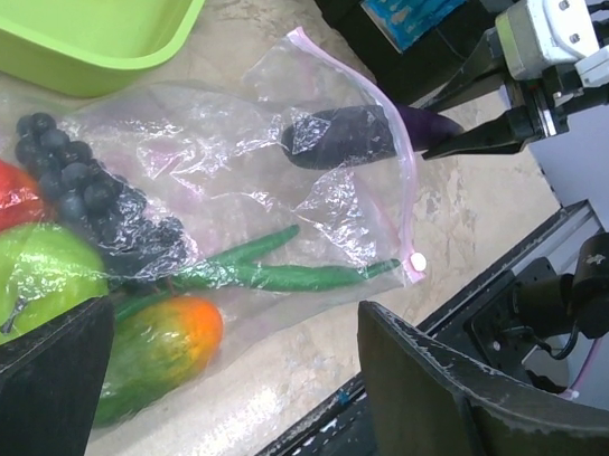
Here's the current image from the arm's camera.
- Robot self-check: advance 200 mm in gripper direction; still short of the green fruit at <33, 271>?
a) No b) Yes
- a) No
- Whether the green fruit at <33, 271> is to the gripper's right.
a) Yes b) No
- b) No
